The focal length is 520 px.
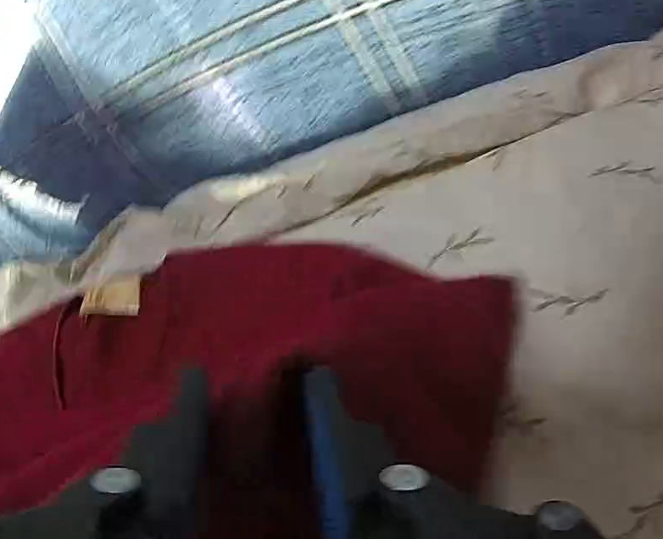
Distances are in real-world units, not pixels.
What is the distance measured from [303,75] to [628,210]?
0.159m

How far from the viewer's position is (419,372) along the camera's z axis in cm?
14.4

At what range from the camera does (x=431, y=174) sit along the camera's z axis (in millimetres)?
227

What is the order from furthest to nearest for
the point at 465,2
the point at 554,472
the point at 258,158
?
the point at 258,158
the point at 465,2
the point at 554,472

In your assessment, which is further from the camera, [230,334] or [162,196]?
[162,196]

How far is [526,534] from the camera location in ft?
0.241

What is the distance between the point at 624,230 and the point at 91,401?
252 millimetres

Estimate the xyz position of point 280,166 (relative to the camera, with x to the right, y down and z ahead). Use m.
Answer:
(-0.026, -0.053, 0.269)

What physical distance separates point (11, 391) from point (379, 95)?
277 mm

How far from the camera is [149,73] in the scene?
248 mm

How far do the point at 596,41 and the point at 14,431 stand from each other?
0.365m

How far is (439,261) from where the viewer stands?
19.9 centimetres

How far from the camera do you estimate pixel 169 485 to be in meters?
0.077

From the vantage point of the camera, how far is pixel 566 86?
0.207 metres

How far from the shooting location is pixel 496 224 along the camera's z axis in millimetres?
192

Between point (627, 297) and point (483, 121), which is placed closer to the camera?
point (627, 297)

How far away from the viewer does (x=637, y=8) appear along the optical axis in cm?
18.7

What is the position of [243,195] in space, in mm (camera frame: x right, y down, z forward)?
(-46, -39, 275)

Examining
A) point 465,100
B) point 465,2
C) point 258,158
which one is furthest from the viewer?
point 258,158

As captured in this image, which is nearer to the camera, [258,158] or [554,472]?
[554,472]

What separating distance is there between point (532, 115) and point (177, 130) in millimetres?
181

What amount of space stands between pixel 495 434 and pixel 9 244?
13.97 inches

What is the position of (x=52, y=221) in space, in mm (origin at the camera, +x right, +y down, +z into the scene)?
(-191, -32, 323)
